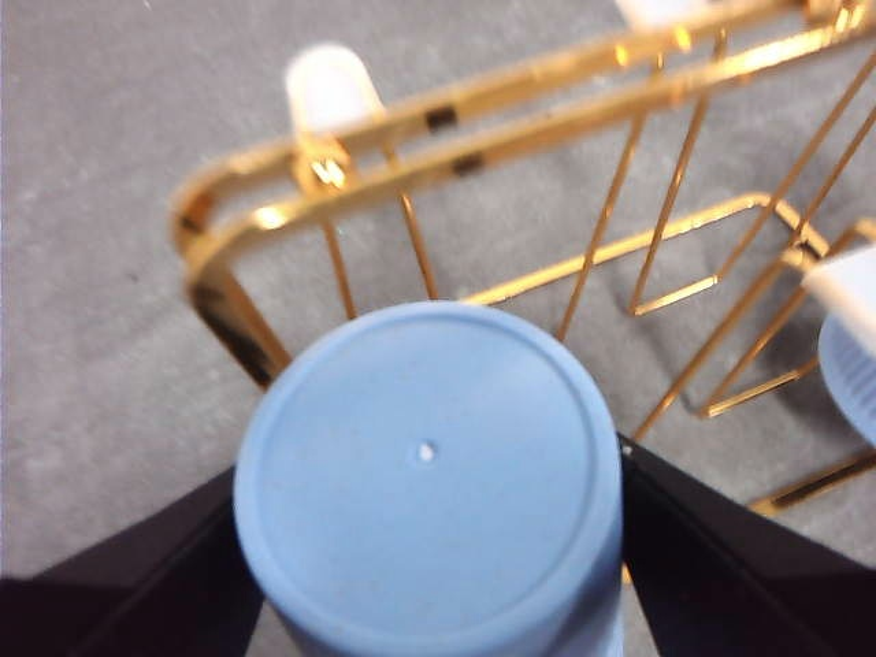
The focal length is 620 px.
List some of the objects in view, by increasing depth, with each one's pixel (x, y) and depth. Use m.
light blue object: [423, 479]; 0.086 m
gold wire rack: [769, 66]; 0.104 m

